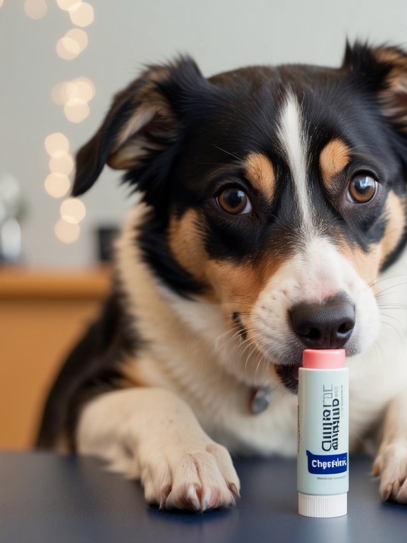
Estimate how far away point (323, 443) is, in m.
0.446
